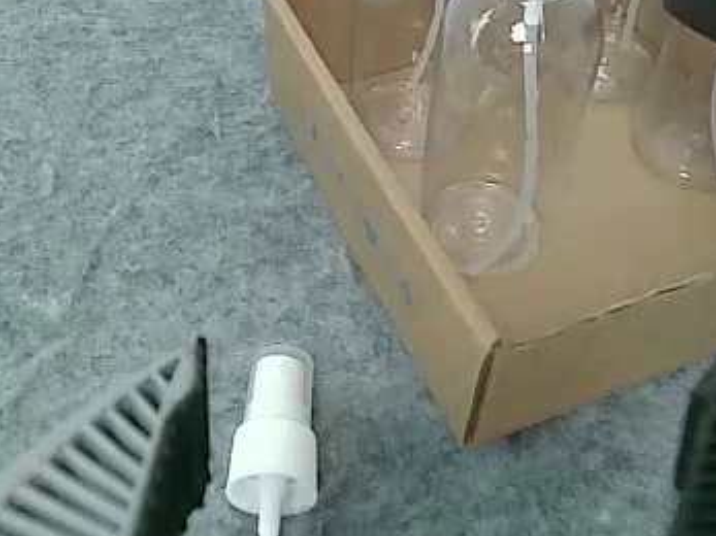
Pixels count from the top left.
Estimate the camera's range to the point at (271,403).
22.1 cm
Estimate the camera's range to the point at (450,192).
25.2 cm
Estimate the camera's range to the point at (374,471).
23.1 cm
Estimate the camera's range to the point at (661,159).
28.1 cm
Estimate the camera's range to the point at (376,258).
24.3 cm
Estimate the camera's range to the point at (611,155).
28.7 cm
